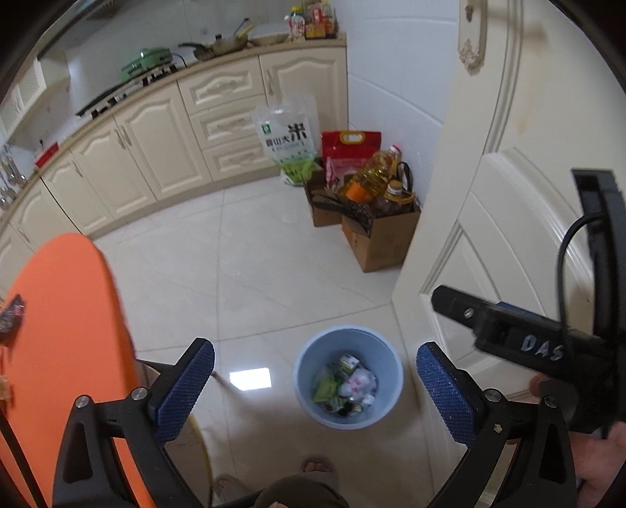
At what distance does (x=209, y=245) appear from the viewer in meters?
1.193

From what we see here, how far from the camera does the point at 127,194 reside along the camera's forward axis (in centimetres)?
121.1

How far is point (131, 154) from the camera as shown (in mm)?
1026

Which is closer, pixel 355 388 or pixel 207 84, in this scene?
pixel 355 388

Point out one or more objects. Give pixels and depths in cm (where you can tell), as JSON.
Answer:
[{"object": "dark scrap", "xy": [11, 319]}, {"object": "round pale-blue plastic bin", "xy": [305, 375], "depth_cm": 65.3}, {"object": "orange table", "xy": [67, 352]}]

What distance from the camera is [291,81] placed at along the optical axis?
97.8cm

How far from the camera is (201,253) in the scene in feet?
3.843

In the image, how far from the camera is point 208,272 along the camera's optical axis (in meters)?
1.098

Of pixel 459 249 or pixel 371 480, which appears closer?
pixel 459 249

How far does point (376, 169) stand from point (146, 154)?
122.6 centimetres

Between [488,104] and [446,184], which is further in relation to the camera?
[446,184]

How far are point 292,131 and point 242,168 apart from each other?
38.4cm

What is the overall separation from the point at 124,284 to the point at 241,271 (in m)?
0.730

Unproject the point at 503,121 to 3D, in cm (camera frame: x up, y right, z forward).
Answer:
(20.3, 24.9, 22.1)

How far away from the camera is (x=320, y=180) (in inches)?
44.52

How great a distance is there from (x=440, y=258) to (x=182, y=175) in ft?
4.602

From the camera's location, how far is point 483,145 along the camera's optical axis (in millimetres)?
280

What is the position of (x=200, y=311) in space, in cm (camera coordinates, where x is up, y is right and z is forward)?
(-16.1, -49.3, 98.7)
